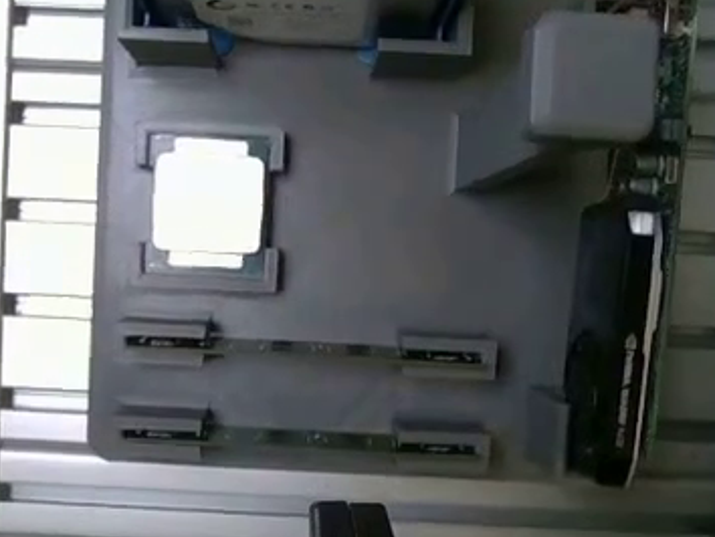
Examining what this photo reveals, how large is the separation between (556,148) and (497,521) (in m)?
0.19

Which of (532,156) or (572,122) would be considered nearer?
(572,122)

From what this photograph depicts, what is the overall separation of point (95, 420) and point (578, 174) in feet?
0.72

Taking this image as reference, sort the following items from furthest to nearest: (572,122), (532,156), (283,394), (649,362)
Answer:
(283,394) > (649,362) > (532,156) > (572,122)

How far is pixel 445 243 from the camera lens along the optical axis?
1.066 feet

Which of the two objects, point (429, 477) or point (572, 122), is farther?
point (429, 477)

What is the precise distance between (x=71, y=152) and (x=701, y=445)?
0.29 m

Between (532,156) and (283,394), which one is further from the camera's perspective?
(283,394)

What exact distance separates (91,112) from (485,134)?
163 millimetres

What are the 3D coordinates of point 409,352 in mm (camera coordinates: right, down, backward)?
(19, 32, -307)

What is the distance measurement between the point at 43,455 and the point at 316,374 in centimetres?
12.1

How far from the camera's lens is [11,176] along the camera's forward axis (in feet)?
1.06

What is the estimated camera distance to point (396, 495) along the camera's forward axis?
33.2 centimetres

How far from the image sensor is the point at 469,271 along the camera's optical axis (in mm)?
325

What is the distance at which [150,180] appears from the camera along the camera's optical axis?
1.040ft

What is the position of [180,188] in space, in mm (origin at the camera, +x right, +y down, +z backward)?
(-68, -31, -304)

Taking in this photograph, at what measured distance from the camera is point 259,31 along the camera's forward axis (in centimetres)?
30.0

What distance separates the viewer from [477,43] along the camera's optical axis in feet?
1.07

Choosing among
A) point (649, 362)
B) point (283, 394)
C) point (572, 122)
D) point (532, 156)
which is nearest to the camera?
point (572, 122)

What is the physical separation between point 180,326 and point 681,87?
18.7 centimetres

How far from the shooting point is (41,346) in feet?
1.06

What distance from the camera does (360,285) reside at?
0.32 m

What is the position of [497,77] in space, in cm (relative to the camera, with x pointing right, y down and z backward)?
(5.5, -7.6, -32.7)
